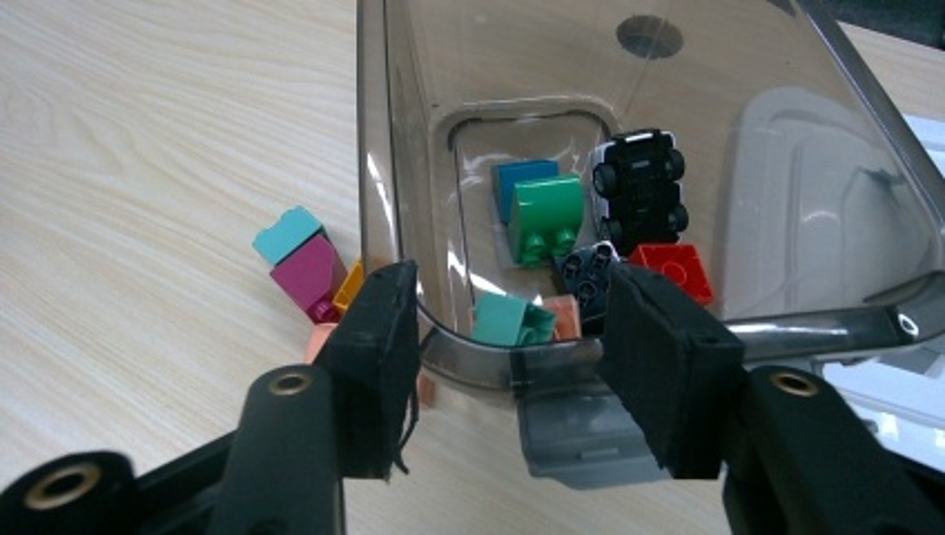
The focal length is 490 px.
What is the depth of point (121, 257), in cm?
27.4
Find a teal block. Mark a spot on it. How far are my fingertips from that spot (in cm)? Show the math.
Where the fingertips would meet: pixel (509, 295), depth ≈ 11.2 cm
Teal block: pixel (277, 239), depth ≈ 24.2 cm
Forward = object depth - fingertip depth = 24.2 - 11.2 = 13.0 cm
Right of the fingertips ≈ -10.6 cm
Down from the fingertips ≈ -2.0 cm
Straight-line distance = sqrt(forward^2 + right^2 + down^2) = sqrt(13.0^2 + (-10.6)^2 + (-2.0)^2) = 16.9 cm
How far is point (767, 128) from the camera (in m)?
0.306
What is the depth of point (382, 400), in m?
0.073
